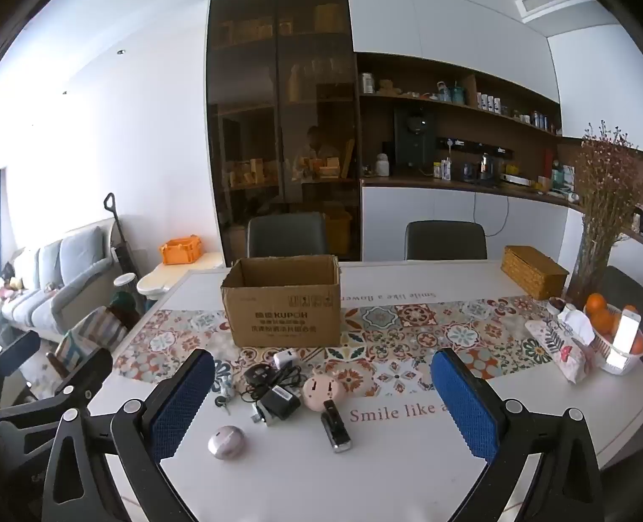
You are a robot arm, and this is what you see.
### Taking 60 cm as the threshold, is pixel (x=302, y=192) beyond it from the camera? True or false?
True.

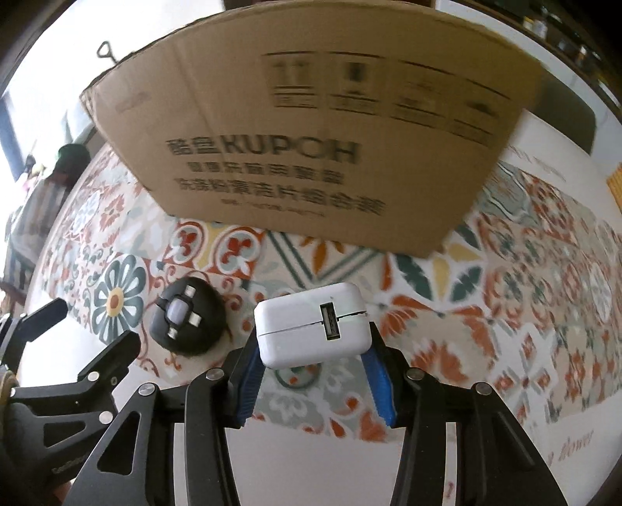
### Taking 4.6 cm as the threshold, is pixel (x=281, y=168) beyond it from the camera? True or false?
True.

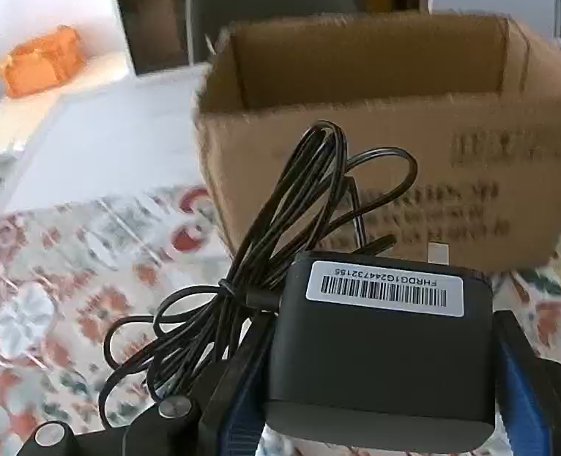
### Taking 73 cm as the threshold, is pixel (x=25, y=286) beyond it from the camera? True or false?
False.

